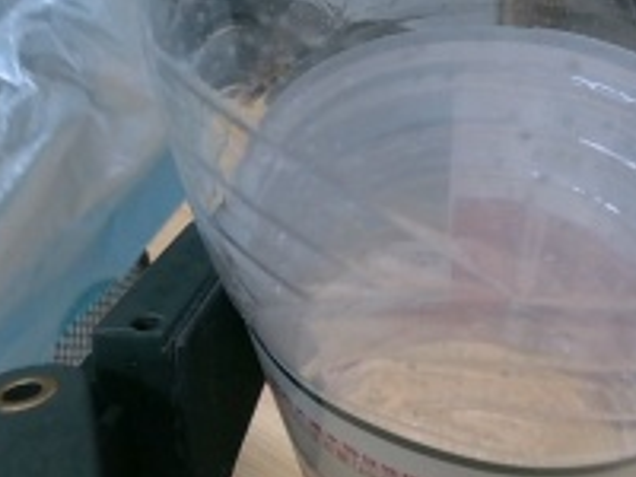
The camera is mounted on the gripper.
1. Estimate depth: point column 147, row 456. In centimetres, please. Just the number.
7.7
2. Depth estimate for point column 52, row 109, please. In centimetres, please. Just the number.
16.4
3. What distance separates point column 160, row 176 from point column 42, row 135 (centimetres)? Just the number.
4.9
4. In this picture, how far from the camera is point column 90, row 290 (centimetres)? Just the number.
19.8
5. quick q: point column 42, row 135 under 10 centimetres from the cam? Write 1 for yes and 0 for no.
0
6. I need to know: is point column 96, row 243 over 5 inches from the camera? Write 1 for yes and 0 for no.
1
